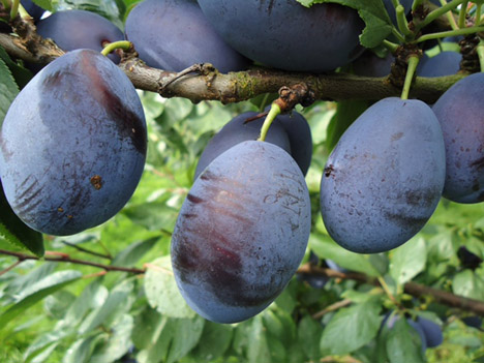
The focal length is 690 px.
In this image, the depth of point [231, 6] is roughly 207 millimetres.
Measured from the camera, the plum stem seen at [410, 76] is 219 millimetres away.
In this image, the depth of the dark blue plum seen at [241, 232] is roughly 193 millimetres.
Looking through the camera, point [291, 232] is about 197 millimetres away.
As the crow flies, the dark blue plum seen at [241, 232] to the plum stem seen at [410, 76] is 76 millimetres.
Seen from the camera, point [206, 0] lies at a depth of 211 millimetres.
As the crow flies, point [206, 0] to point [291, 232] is 75 millimetres.
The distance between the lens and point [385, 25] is 215 millimetres.
